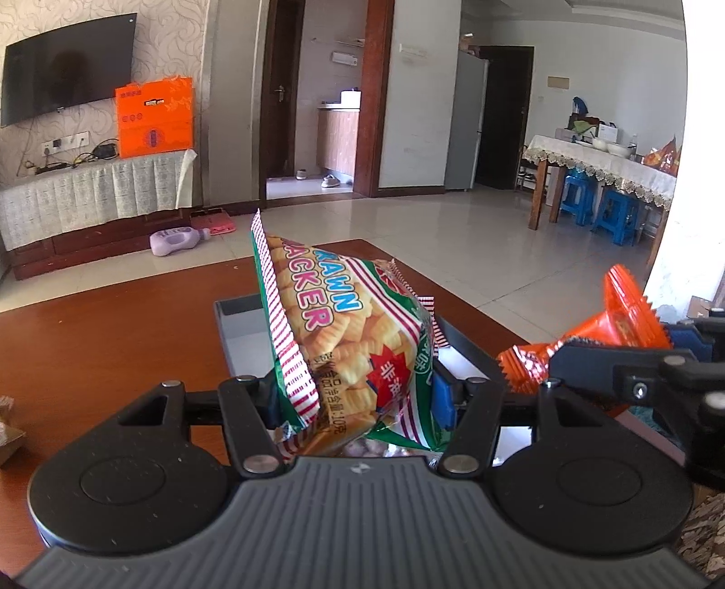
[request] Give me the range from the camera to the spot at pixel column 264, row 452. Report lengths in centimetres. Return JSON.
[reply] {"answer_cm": 6.9}
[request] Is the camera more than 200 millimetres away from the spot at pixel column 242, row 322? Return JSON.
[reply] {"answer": true}
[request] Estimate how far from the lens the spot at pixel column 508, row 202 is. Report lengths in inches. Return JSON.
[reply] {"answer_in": 131.2}
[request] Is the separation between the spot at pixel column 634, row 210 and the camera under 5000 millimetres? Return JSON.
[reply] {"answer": true}
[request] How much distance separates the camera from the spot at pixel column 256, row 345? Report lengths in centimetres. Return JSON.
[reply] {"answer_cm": 26.2}
